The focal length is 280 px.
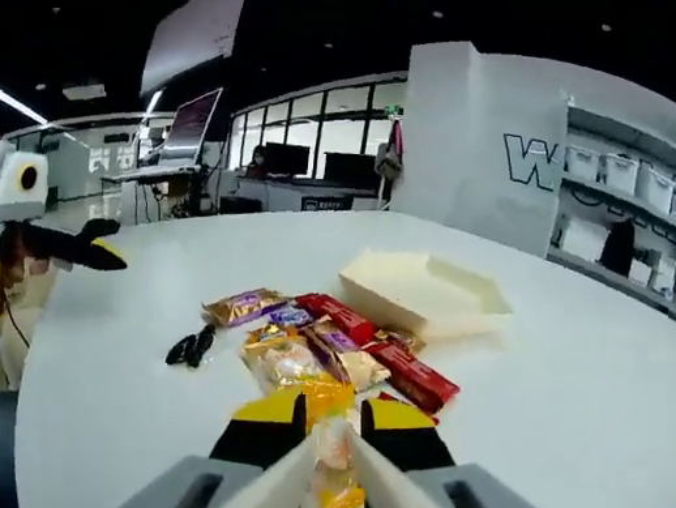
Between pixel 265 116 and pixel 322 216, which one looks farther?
pixel 265 116

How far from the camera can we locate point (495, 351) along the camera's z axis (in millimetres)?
235

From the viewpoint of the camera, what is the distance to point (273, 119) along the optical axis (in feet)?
16.03

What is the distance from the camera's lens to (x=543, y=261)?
74.6cm

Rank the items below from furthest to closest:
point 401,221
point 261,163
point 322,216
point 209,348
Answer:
point 261,163, point 401,221, point 322,216, point 209,348

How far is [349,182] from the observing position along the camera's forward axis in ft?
10.98

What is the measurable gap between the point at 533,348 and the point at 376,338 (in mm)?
192

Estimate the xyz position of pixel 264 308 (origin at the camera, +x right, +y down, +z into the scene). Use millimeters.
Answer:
(-71, 52, 253)

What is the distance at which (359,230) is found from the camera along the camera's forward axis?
28.16 inches

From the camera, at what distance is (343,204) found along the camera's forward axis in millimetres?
2506

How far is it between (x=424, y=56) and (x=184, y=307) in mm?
3058

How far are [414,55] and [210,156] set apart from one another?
3920 millimetres

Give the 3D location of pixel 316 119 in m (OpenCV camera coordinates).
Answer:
(-0.342, -2.248, 4.190)

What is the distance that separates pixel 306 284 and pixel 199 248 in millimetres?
214

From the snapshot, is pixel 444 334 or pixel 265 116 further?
pixel 265 116

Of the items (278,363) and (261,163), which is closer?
(278,363)

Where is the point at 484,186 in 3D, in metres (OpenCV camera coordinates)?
(0.600, -0.285, 0.990)

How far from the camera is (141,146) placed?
4.47 m

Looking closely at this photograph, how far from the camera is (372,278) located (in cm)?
35.1

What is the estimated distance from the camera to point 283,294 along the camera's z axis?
0.31 m

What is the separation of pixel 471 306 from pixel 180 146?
881mm

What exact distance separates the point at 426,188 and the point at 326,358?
253.9 centimetres

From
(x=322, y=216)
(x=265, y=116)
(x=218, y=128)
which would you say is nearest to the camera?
(x=322, y=216)
